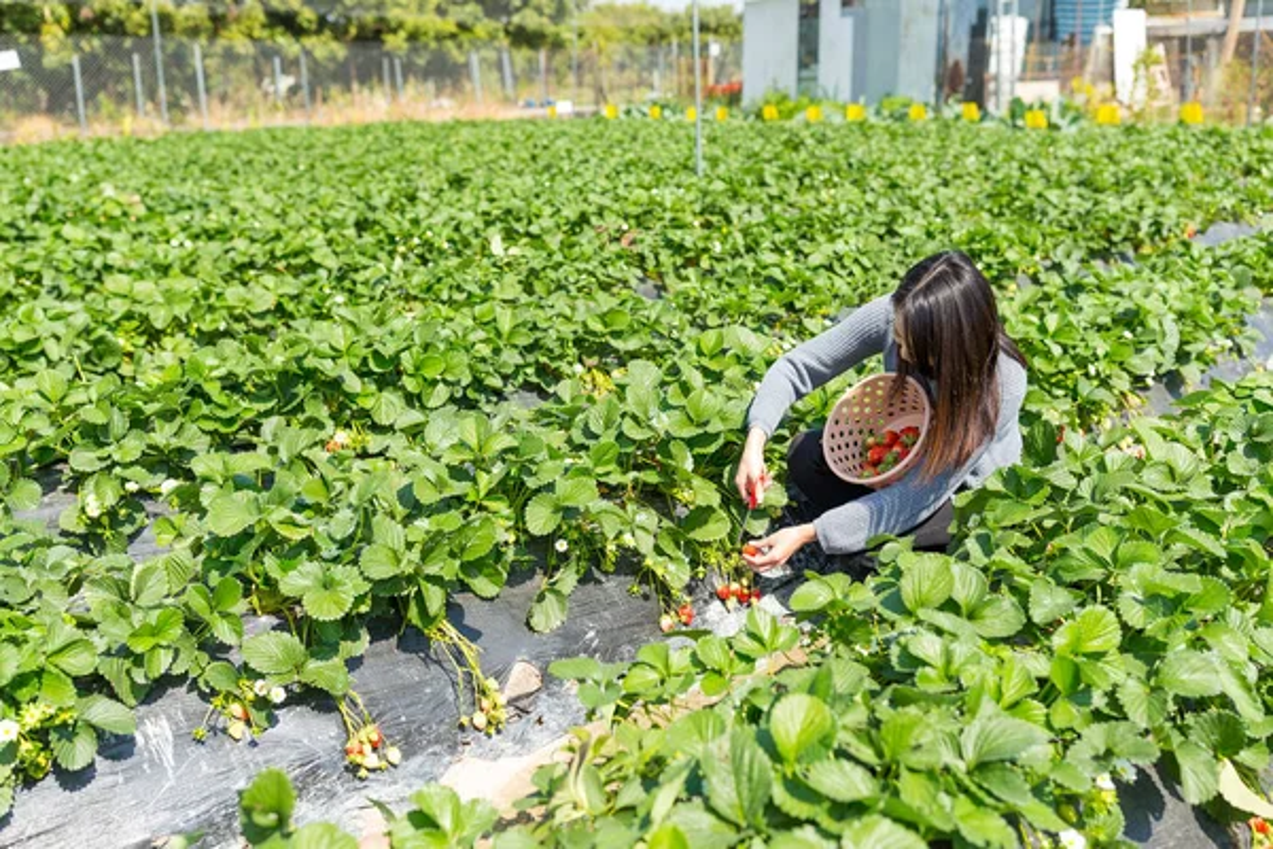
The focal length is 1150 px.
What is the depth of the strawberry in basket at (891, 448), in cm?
298.2
